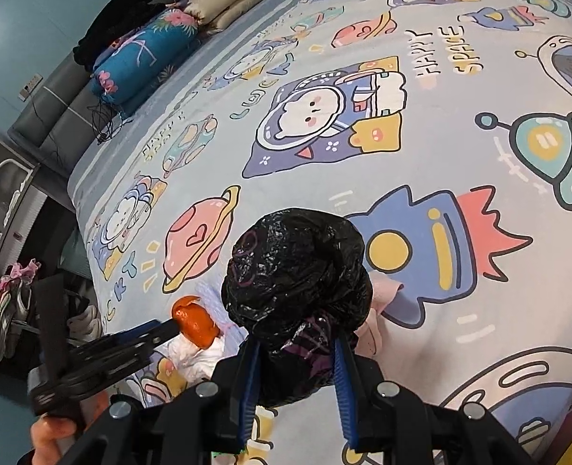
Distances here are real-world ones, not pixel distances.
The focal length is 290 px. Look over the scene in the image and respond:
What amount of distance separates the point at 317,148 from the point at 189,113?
0.540m

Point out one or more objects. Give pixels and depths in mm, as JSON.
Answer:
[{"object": "crumpled black plastic bag", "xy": [296, 275], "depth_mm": 114}]

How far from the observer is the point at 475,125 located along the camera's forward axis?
275 mm

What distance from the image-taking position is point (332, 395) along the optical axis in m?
0.219

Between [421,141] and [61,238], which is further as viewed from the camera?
[61,238]

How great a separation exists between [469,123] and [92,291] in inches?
76.38

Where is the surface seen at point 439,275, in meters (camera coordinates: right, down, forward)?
(0.134, 0.035, 0.226)

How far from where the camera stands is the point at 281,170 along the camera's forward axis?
16.08 inches

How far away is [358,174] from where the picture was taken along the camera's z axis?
33.3 cm

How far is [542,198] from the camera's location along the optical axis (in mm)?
197

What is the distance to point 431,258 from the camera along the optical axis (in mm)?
239

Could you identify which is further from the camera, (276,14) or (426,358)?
(276,14)

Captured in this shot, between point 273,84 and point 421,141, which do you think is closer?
point 421,141

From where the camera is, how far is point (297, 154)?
40.9 centimetres

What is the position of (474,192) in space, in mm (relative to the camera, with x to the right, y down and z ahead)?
(184, -44, 242)

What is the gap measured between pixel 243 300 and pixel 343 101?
1.309ft

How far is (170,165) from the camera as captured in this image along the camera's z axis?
0.634 metres

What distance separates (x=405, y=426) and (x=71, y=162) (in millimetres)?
2088
